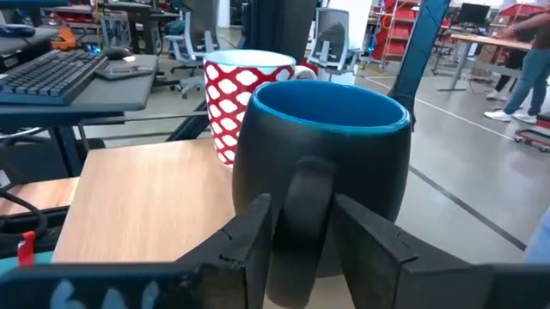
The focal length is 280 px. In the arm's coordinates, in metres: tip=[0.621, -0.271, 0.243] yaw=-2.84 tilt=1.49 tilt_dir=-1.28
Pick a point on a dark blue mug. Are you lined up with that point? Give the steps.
Dark blue mug: at (322, 167)
Where the gripper would land, going straight down: (303, 205)
Offset right in the image ≈ 0.007 m
Offset up in the image ≈ 0.009 m
Image right, in the arm's axes = (cos(yaw), sin(yaw)) = (cos(-2.84), sin(-2.84)) = (-0.955, -0.297)
Image up, in the arm's axes = (-sin(yaw), cos(yaw)) = (0.297, -0.955)
Move = offset right × image right + offset up × image up = 0.007 × (-0.955, -0.297) + 0.009 × (0.297, -0.955) = (-0.004, -0.011) m
New position = tip + move = (0.621, -0.271) + (-0.004, -0.011) = (0.617, -0.282) m
Length of the move = √((-0.004)² + (-0.011)²) = 0.012 m
Lined up (within 0.02 m)? 0.012 < 0.02, so yes
